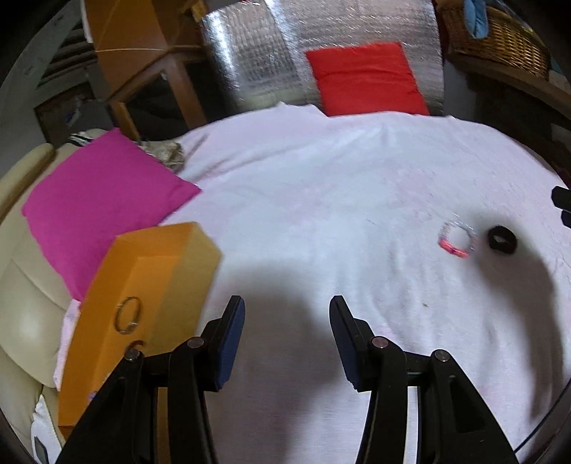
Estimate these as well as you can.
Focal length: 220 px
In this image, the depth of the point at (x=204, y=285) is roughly 0.237 meters.
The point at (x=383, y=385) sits 0.053 meters from the camera.
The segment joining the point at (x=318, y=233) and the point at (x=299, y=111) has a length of 0.441 meters.
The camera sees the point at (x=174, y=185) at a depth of 0.438 meters.
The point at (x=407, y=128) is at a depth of 0.433 meters.
